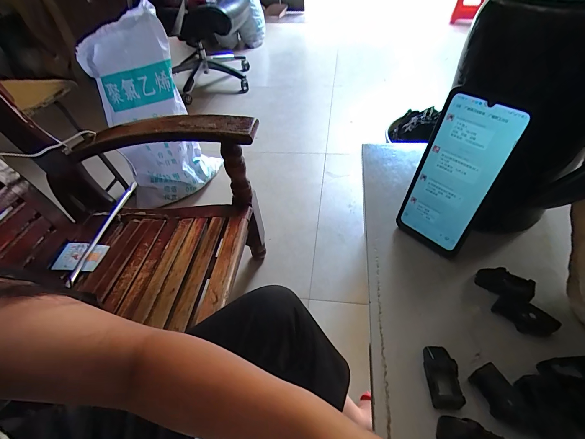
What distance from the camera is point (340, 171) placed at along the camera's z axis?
1.43 metres

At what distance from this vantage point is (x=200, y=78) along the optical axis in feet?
8.21

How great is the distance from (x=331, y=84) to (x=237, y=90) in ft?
2.35

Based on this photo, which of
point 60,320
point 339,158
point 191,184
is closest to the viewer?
point 60,320

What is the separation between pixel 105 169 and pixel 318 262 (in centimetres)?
97.7

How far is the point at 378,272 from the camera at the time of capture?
34.8 cm

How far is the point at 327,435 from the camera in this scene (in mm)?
188

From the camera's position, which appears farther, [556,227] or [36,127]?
[36,127]

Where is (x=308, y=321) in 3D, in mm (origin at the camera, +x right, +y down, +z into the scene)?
(28, 175, 522)

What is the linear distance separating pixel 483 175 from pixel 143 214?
864mm

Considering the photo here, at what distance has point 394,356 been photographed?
0.28 metres

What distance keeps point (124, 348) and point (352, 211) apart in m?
1.06

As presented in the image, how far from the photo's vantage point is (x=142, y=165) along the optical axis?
125.5 centimetres

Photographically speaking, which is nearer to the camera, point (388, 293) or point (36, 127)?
point (388, 293)

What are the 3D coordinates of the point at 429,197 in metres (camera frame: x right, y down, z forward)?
(0.156, -0.024, 0.346)

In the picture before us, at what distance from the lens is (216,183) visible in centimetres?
138.3

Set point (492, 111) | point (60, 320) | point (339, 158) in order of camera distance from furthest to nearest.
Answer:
point (339, 158) → point (492, 111) → point (60, 320)

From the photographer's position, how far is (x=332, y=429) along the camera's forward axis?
191 millimetres

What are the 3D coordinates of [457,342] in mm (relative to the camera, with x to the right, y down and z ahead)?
(155, 115, 288)

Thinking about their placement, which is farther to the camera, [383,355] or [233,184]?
[233,184]

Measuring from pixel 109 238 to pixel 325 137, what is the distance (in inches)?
50.87

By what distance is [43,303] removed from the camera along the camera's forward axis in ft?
0.67

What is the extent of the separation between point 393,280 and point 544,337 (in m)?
0.14
